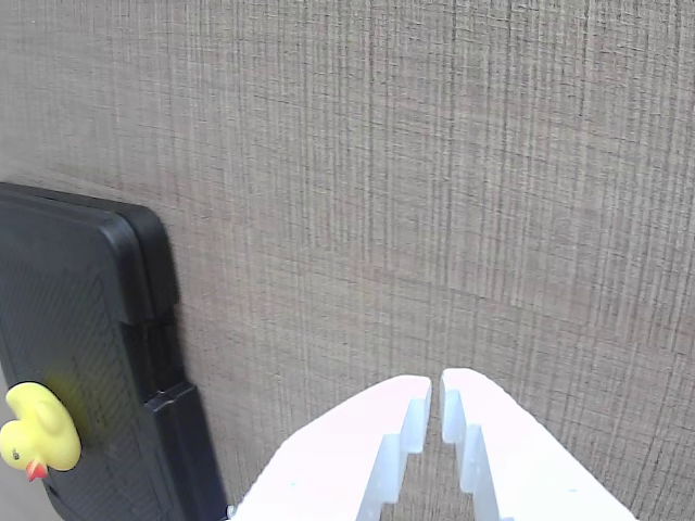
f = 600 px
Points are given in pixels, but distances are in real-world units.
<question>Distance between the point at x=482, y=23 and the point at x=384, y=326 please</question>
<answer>It's about 2.8 inches.</answer>
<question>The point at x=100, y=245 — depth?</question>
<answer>5.7 inches or so.</answer>
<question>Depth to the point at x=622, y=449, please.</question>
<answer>Around 4.7 inches.</answer>
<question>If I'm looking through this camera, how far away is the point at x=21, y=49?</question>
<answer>Roughly 7.0 inches from the viewpoint.</answer>
